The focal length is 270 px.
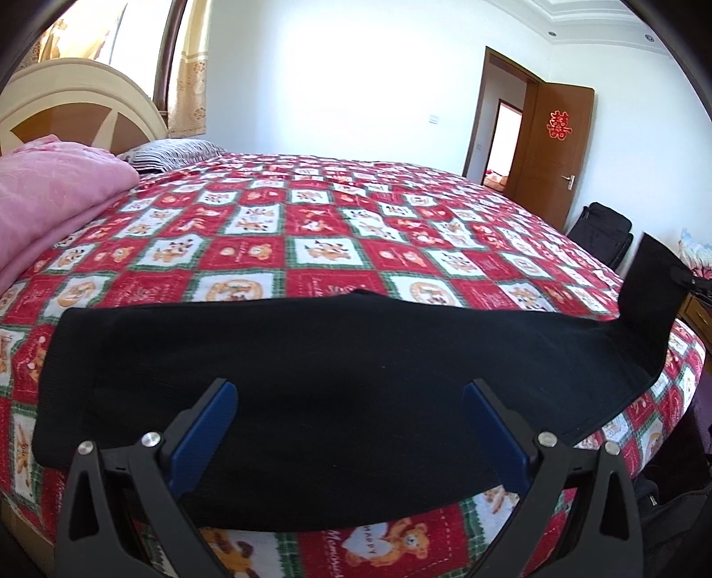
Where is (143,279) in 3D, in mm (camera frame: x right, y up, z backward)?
(-193, 22, -203)

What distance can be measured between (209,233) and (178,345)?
0.20 m

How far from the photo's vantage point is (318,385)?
14.4 cm

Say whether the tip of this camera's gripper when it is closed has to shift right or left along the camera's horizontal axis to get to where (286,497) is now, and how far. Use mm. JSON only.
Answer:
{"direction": "left", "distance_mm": 27}

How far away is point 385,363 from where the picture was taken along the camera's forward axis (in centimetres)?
16.2

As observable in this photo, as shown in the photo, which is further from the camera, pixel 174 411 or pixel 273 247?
pixel 273 247

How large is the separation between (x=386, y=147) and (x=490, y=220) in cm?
172.0

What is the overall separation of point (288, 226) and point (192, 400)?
0.27 m

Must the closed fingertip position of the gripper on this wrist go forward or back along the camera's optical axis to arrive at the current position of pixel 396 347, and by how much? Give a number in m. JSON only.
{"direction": "forward", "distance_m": 0.043}

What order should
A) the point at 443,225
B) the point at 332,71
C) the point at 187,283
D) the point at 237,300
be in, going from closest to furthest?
the point at 237,300 < the point at 187,283 < the point at 443,225 < the point at 332,71

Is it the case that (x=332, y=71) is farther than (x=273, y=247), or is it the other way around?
(x=332, y=71)

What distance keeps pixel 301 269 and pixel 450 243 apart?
259 mm

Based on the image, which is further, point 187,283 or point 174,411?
point 187,283

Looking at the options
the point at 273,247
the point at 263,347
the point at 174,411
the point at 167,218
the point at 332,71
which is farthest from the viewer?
the point at 332,71

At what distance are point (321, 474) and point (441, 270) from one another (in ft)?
0.88

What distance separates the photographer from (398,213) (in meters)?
0.49

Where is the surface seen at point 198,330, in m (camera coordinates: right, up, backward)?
(-0.096, -0.018, -0.156)

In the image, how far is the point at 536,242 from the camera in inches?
20.68

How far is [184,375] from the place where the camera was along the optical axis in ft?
0.43

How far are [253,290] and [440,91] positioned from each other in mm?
2383

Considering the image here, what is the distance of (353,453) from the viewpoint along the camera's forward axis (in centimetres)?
11.7

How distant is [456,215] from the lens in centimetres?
54.1

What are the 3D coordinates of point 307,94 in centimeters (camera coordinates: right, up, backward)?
(-29.8, 154.4, -156.1)

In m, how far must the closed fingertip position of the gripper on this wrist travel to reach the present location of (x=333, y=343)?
0.04

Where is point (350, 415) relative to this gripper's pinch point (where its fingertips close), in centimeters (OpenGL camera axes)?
(0.1, -2.4, -0.2)

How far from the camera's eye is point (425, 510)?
0.327 feet

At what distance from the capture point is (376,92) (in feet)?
5.31
